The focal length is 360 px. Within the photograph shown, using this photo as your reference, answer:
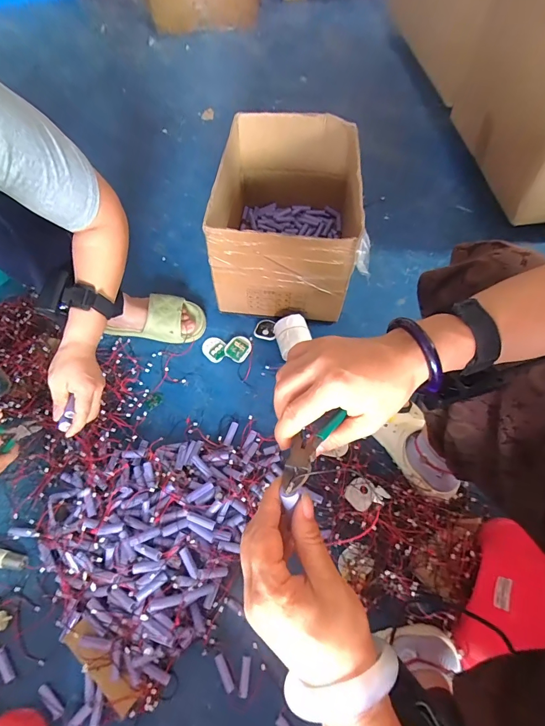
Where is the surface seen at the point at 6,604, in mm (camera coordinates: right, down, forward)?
(-441, 401, 605)

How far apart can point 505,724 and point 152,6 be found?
1.900m

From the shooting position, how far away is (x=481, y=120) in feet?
3.358

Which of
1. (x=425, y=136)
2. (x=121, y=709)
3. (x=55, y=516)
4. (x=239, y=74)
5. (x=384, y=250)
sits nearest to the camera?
(x=121, y=709)

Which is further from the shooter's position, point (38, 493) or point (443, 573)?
point (38, 493)

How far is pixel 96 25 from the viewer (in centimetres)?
135.6

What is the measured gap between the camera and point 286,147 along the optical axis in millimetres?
827

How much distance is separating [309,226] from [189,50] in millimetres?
849

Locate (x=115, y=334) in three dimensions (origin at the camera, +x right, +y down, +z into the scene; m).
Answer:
(-0.352, -0.064, 0.820)

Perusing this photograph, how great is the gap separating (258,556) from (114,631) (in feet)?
1.665

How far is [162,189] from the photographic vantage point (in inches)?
41.15

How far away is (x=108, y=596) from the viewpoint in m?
0.578

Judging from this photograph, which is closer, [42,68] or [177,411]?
[177,411]

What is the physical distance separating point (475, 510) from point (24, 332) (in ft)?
3.249

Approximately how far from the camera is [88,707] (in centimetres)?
53.8

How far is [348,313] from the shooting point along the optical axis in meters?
0.843

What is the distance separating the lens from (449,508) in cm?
64.4

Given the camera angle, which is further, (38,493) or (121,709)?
(38,493)

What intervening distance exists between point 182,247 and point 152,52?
2.759 ft

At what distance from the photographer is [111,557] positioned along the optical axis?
1.973ft

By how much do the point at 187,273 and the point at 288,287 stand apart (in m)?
0.310

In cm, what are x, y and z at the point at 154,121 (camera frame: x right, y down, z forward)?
(-36.2, -74.2, 111.9)

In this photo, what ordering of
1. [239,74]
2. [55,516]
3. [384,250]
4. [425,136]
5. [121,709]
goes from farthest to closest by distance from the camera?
[239,74] > [425,136] > [384,250] > [55,516] > [121,709]
